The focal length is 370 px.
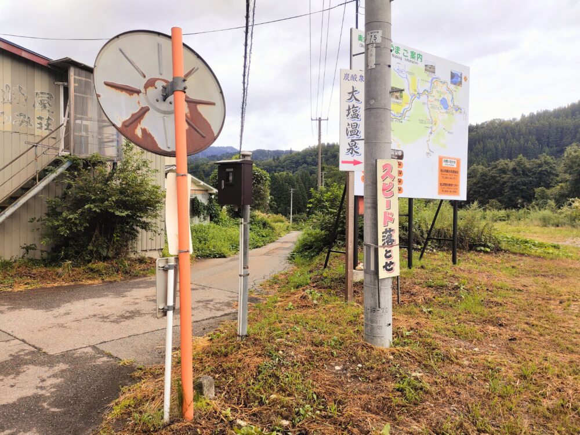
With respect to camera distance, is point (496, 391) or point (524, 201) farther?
point (524, 201)

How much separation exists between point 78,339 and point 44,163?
19.5ft

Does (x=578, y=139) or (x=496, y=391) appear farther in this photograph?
(x=578, y=139)

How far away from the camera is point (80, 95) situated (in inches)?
353

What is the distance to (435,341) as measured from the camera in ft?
13.0

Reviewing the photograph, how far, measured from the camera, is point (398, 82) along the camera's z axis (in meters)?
6.88

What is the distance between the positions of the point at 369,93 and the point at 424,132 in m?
3.85

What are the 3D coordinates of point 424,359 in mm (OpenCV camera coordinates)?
(1302, 1381, 3576)

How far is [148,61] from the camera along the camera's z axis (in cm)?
248

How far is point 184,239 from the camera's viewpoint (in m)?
2.50

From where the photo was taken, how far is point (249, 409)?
9.06ft

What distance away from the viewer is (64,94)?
9.28m

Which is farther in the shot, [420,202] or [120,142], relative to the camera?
[420,202]

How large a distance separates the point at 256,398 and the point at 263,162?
66397 mm

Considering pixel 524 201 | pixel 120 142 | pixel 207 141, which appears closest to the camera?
pixel 207 141

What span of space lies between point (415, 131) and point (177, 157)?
572 cm

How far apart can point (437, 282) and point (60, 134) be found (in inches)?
363

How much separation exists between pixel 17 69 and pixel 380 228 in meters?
9.26

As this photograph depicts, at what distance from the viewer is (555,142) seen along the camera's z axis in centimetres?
7931

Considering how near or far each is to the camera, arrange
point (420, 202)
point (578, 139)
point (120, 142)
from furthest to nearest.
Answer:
1. point (578, 139)
2. point (420, 202)
3. point (120, 142)

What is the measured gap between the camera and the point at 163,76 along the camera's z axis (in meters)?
2.55

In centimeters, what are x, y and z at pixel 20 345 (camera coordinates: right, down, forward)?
(-316, 150, 431)

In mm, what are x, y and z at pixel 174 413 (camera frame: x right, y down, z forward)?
(-837, 1422, 2680)
